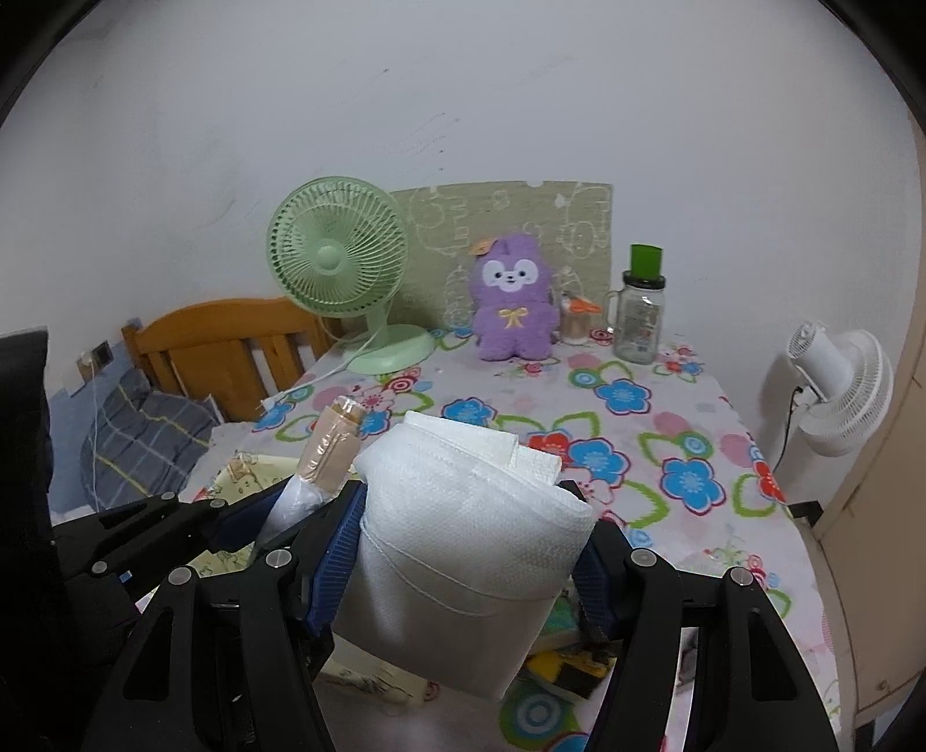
Scanning the picture left to right like English text, which would you reach first, the slim roll or the purple plush toy?

The slim roll

Sorting the image centre and the slim roll by x descending, which comes first, the centre or the object?

The centre

If the slim roll were moved to exactly where the purple plush toy is, would it look bigger in the photo?

No

Considering only the slim roll and the purple plush toy, is the purple plush toy in the foreground or the background?

The background

